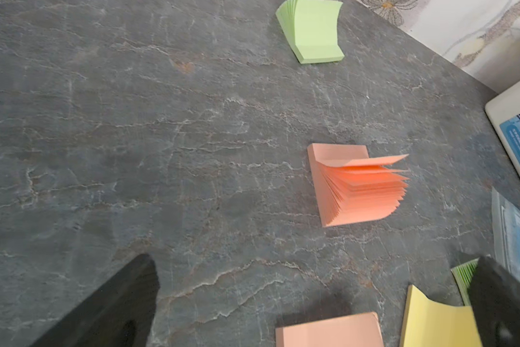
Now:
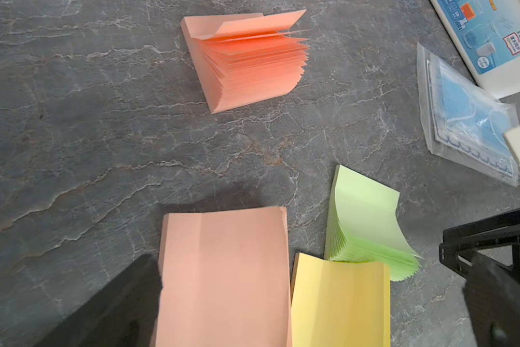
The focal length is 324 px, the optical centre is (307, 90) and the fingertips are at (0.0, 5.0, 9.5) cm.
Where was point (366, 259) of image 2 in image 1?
out of view
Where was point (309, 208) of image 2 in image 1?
[393, 338]
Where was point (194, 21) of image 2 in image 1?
[319, 148]
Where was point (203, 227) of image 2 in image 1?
[312, 336]
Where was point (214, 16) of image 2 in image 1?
[333, 145]
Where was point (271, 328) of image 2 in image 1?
out of view
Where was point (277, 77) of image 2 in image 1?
[379, 206]
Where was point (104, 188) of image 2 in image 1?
[248, 276]
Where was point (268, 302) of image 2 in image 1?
out of view
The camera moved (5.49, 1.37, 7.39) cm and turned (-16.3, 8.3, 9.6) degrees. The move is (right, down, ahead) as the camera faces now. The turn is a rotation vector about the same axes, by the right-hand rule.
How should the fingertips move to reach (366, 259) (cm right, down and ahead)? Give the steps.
Match in image 1: out of view, so can't triangulate
Depth: about 23.8 cm
Right of the camera: about 4.3 cm
Down from the camera: about 11.7 cm
Offset = (right, down, depth) - fingertips = (4.3, 11.7, 23.8) - (0.0, 5.0, 9.5) = (4.3, 6.7, 14.3) cm
Would the fingertips close on that exact spot? no
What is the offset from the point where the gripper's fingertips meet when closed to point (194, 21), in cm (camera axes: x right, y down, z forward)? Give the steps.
Match in image 1: (319, 148)
Lens distortion: small
With the camera's turn undone = (319, 148) rotated by (16.3, -8.3, -9.6) degrees = (274, 57)
Shift in x = 274 - 194 = 80 px
Pixels from centre = 274 - 307 = -33 px
Depth = (focal length * move right - pixels from centre * move ahead) / shift = (324 * 5.49 - (-33) * 7.39) / 80 = (1778.76 - (-243.87)) / 80 = 2022.63 / 80 = 25.3 cm
Right of the camera: about -8.8 cm
Down from the camera: about -5.0 cm
Offset = (right, down, depth) - fingertips = (-8.8, -5.0, 25.3) - (0.0, 5.0, 9.5) = (-8.8, -10.0, 15.8) cm
Would the fingertips close on that exact spot? no
